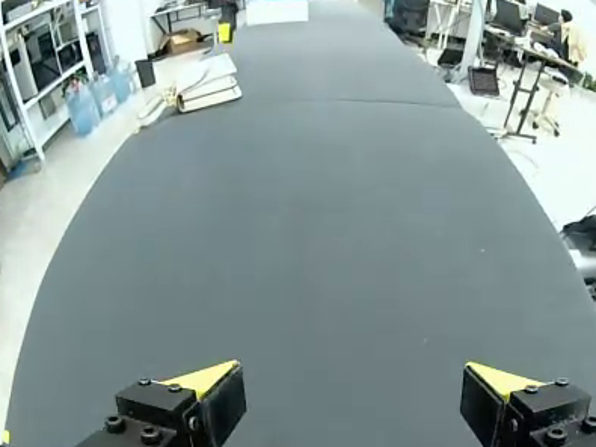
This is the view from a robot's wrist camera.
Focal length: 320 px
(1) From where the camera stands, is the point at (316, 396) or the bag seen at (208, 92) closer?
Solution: point at (316, 396)
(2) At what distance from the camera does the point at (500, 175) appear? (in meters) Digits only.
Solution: 0.412
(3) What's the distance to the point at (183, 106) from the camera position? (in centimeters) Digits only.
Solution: 61.9
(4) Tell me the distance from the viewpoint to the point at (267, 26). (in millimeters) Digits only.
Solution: 1332
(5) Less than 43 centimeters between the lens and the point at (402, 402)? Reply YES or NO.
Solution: YES
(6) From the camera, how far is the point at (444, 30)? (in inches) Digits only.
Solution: 153.4
